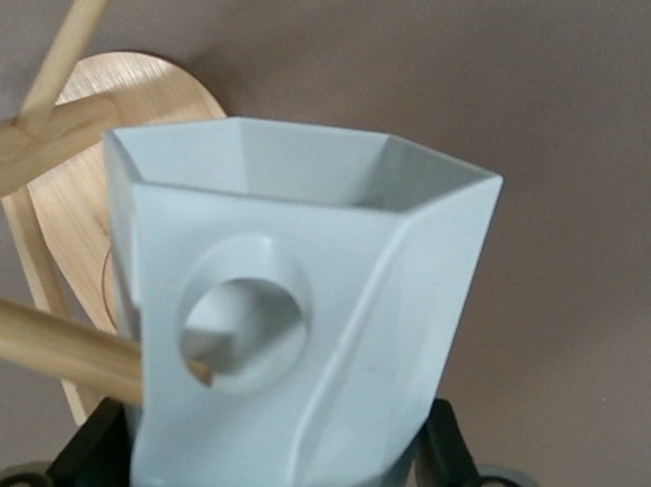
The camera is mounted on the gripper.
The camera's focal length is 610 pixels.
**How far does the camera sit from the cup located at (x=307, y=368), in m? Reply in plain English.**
The cup located at (x=307, y=368) is at a depth of 0.104 m.

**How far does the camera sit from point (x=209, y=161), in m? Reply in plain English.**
Point (x=209, y=161) is at a depth of 0.159 m.

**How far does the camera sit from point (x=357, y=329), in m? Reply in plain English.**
Point (x=357, y=329) is at a depth of 0.103 m.

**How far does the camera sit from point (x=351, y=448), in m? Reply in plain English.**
Point (x=351, y=448) is at a depth of 0.117 m.

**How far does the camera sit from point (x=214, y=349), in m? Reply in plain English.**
Point (x=214, y=349) is at a depth of 0.111 m.

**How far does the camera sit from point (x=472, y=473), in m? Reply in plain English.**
Point (x=472, y=473) is at a depth of 0.123 m.

